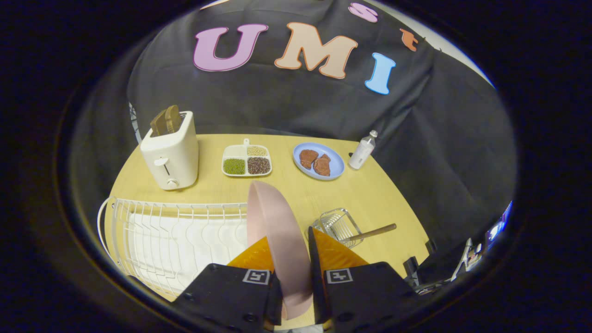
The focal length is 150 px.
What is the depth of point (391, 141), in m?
1.061
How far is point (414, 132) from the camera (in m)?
0.882
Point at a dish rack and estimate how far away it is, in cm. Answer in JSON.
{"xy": [181, 228], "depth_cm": 24.8}
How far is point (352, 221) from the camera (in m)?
0.305
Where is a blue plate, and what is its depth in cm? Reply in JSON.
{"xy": [336, 164], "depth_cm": 61.2}
